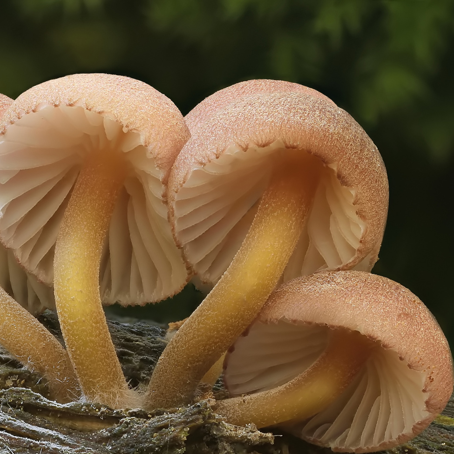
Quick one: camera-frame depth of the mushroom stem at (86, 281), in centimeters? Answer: Close to 8.8 centimeters.
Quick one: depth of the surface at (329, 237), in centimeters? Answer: Close to 9.1 centimeters.
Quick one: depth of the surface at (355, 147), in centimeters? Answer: Close to 7.8 centimeters.
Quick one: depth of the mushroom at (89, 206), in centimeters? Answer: Close to 9.0 centimeters.
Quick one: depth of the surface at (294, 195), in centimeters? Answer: Close to 8.5 centimeters.
